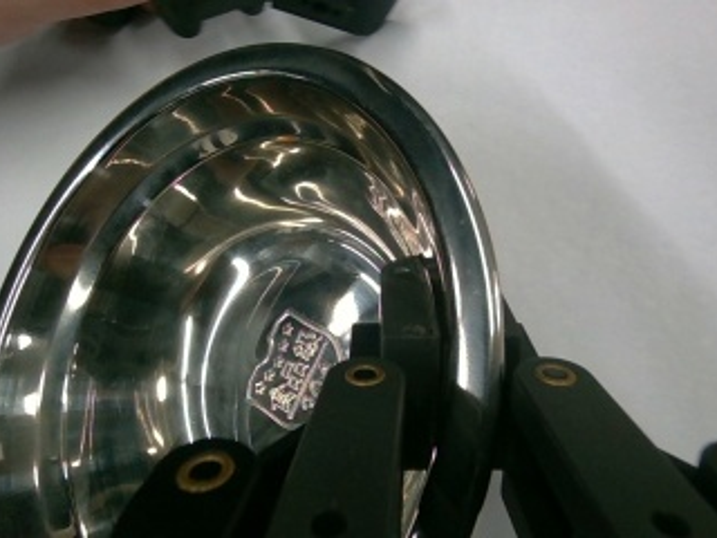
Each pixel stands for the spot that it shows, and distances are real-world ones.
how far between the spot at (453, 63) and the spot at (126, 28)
16 cm

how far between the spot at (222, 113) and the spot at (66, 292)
7 cm

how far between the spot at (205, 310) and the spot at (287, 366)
4 cm

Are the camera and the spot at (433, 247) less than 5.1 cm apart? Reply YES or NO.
NO

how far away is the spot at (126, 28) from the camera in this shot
23 cm

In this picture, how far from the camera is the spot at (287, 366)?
13 cm

